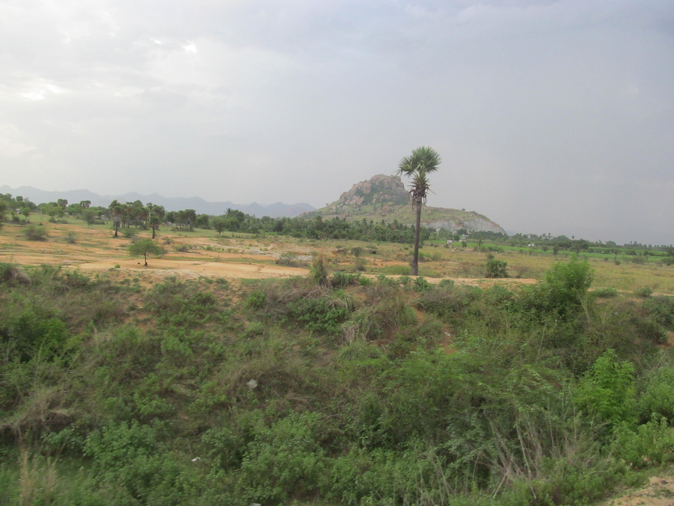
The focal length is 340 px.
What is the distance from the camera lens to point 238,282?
13508mm

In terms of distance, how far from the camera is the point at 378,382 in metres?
8.38

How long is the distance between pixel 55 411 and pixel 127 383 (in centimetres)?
149

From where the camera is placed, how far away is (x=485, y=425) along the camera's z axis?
6.61 m

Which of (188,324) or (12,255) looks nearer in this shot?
(188,324)

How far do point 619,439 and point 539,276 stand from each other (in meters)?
11.1

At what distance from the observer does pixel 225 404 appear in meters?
8.11

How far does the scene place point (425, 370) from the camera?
23.9 feet

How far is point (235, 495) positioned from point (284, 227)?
68.8 meters

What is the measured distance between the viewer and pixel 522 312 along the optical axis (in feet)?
37.6

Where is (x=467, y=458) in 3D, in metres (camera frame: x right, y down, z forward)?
(2.24, 3.52, 5.79)

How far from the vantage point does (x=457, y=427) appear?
672 cm

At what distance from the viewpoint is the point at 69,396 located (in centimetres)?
743

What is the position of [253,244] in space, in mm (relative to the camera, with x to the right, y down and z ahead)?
(-10791, -1058, 43688)

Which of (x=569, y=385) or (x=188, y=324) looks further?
(x=188, y=324)

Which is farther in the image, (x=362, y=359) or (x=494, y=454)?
(x=362, y=359)

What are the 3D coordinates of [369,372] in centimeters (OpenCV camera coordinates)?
(85, 315, 892)

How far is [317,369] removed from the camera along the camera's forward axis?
9.31 metres

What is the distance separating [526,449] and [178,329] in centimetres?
928

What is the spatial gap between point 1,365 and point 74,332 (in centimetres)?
177

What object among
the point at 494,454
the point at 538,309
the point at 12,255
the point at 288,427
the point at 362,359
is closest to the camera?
the point at 494,454

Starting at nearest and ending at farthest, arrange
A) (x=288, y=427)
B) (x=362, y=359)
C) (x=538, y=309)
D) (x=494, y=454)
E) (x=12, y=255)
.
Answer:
(x=494, y=454)
(x=288, y=427)
(x=362, y=359)
(x=538, y=309)
(x=12, y=255)

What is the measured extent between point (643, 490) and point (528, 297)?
317 inches
